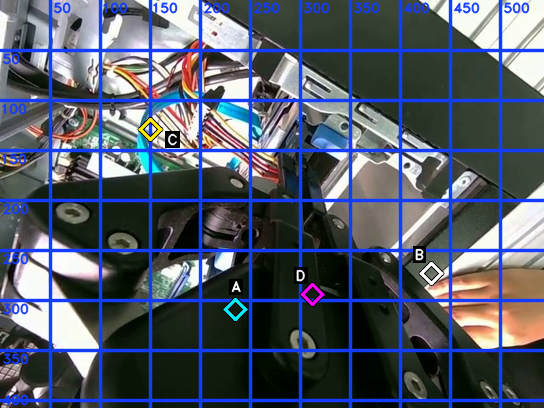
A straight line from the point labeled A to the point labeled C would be 268 millimetres long.
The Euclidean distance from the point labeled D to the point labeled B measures 115 millimetres.
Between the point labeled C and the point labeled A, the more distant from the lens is the point labeled C.
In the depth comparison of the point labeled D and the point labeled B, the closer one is the point labeled D.
